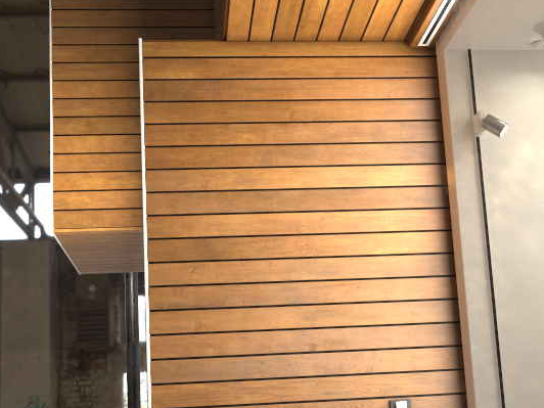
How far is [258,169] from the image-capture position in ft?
17.1

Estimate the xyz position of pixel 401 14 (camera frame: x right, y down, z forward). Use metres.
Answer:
(0.73, -1.06, 5.16)

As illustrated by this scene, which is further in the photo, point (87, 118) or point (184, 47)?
point (87, 118)

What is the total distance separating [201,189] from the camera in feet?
16.9

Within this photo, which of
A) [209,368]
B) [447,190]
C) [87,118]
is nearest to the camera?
[209,368]

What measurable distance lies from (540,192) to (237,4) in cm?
199

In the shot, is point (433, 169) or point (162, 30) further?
point (162, 30)

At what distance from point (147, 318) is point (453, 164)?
1.92 metres

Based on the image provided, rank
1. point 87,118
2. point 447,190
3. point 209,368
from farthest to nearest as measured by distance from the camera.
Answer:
point 87,118, point 447,190, point 209,368

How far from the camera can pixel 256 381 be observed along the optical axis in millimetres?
4900

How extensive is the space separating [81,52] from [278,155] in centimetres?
207

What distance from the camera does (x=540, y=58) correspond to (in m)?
5.34

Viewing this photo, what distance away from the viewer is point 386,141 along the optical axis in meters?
5.32

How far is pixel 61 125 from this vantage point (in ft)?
21.0

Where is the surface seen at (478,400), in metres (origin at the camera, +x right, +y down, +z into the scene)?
(1.11, 1.06, 4.80)

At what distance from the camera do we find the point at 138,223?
6.27m

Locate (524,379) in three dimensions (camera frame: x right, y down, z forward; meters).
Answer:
(1.38, 0.96, 4.85)

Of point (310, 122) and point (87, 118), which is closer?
point (310, 122)

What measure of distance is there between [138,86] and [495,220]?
2.80m

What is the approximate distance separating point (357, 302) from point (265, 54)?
5.08 ft

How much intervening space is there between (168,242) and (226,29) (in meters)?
1.28

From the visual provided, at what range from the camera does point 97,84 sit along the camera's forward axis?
6.50 m

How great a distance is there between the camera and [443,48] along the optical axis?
5.31 meters
